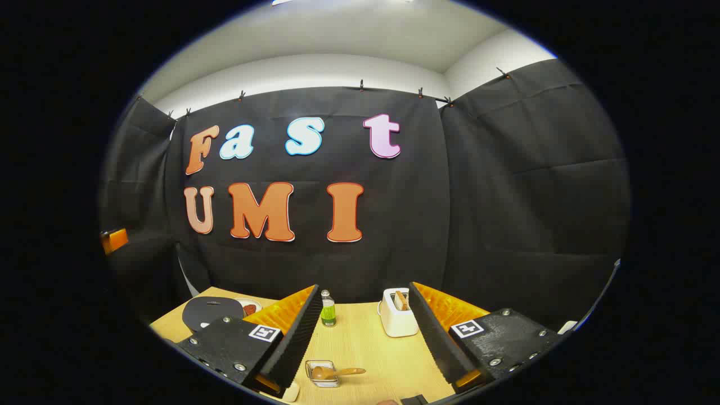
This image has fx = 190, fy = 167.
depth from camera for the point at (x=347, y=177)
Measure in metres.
0.839
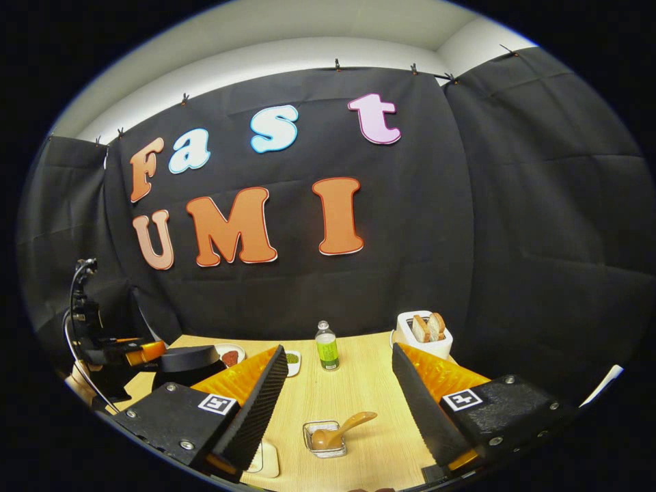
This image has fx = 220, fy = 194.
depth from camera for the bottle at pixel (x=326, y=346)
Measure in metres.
0.582
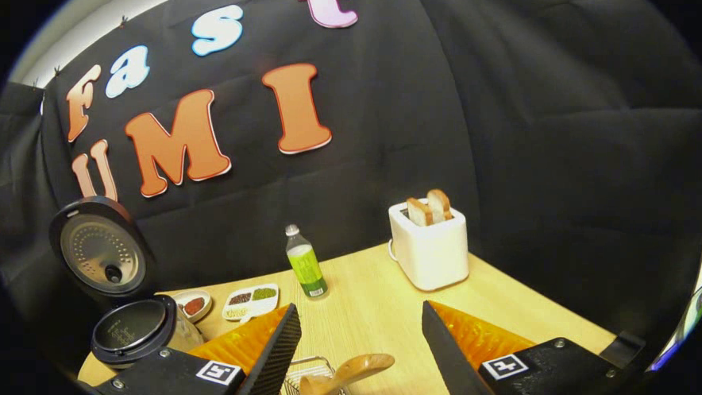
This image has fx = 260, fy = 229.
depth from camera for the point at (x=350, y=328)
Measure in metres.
0.427
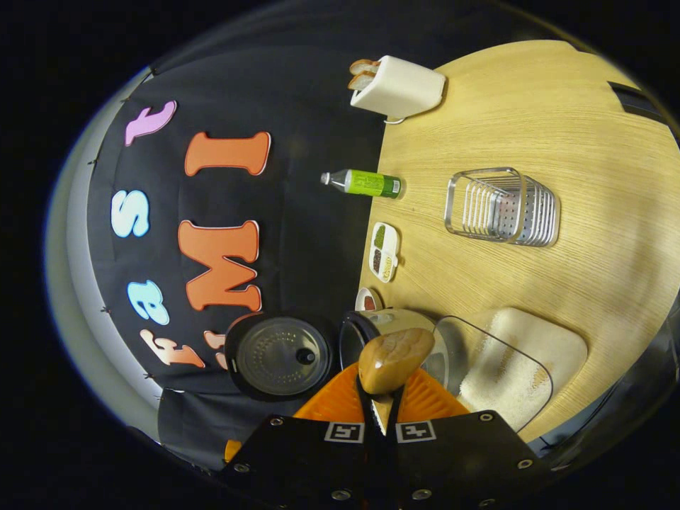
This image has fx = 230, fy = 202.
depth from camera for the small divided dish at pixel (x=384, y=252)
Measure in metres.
0.628
